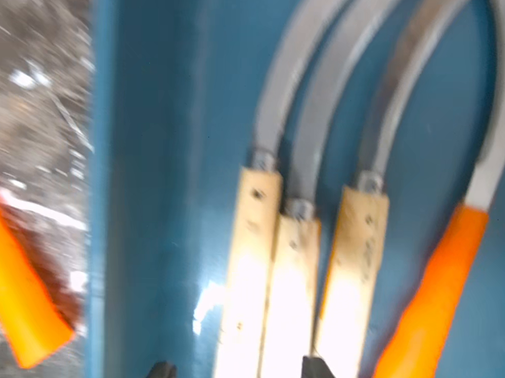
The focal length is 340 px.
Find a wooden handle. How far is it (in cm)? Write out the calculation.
Location: (360, 226)
Edge pixels: (324, 289), (372, 298)
Span in the image = sqrt((372 - 324)^2 + (298 - 289)^2) = 49 px
Actual span ≈ 2.2 cm
Distance = focal length * actual span / span in the image = 340 * 2.2 / 49 = 15.3 cm
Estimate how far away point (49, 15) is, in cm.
20.0
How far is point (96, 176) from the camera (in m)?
0.125
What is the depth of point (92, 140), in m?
0.124
